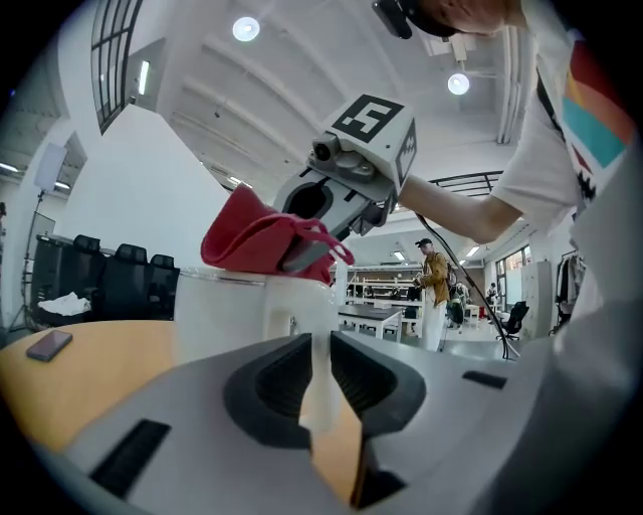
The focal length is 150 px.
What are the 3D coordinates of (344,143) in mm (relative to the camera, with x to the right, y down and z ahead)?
(20, -101, 115)

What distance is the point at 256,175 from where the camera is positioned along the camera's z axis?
4554 millimetres

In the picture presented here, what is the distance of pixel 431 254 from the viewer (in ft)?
5.309

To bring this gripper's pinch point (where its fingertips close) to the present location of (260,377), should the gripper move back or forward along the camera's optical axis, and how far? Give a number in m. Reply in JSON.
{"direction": "back", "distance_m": 0.065}

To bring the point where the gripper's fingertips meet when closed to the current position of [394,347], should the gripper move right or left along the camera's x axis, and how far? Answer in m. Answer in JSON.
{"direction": "right", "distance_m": 0.026}

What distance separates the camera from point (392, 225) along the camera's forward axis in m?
3.646

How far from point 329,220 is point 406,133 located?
0.098 m

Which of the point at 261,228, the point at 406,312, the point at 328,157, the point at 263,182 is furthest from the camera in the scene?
the point at 263,182

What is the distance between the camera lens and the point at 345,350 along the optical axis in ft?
0.227

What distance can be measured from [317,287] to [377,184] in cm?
10.3

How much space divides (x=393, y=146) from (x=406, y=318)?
3.729m

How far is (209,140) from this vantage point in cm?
314.3

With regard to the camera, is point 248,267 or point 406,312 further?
point 406,312

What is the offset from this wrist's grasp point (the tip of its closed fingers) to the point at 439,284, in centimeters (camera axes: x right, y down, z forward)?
(128.8, 24.3, 130.9)

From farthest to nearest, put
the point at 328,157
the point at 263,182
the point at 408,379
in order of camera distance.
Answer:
1. the point at 263,182
2. the point at 328,157
3. the point at 408,379

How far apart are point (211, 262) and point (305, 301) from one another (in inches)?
2.93

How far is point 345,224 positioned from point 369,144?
69 mm

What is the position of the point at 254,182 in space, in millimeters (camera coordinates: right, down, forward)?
(-2342, -2607, 4735)

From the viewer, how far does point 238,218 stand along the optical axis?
101 mm

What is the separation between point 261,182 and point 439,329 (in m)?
5.911

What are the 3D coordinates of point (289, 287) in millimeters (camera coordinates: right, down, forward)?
(-21, 20, 99)

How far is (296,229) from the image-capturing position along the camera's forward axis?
0.103 m

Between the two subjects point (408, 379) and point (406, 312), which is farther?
point (406, 312)

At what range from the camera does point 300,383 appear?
0.066 m

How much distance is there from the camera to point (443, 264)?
1.470m

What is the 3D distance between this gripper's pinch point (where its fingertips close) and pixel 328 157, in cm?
14.8

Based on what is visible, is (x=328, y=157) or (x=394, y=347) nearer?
(x=394, y=347)
